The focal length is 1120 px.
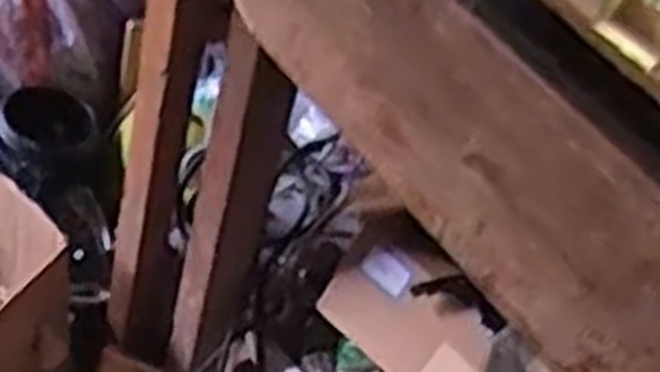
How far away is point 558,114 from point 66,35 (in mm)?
905

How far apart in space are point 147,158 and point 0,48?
381 millimetres

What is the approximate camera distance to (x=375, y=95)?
2.076 feet

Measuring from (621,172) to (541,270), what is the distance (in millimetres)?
78

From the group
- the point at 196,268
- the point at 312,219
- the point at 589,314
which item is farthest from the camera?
the point at 312,219

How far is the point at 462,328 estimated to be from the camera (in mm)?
843

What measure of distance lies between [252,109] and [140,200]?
24.8 centimetres

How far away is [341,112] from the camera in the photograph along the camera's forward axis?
665mm

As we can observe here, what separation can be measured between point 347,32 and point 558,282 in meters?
0.183

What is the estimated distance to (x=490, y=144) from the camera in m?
0.563

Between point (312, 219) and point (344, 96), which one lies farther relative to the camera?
point (312, 219)

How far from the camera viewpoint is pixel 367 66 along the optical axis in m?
0.633

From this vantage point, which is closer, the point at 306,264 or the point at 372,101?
the point at 372,101

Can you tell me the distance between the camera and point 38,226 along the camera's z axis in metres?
1.086

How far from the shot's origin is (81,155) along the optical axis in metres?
1.289

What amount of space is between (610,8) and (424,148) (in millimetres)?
157

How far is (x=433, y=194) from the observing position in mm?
610

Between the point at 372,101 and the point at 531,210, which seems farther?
the point at 372,101

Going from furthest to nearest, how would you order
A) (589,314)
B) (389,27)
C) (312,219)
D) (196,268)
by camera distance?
(312,219)
(196,268)
(389,27)
(589,314)

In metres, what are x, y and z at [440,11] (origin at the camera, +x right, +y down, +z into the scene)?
(0.053, -0.085, 0.570)

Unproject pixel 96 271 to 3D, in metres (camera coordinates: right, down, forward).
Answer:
(-0.268, 0.098, 1.273)

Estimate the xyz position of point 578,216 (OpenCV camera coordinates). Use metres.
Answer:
(0.114, 0.015, 0.539)

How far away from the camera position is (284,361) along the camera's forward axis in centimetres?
99.6
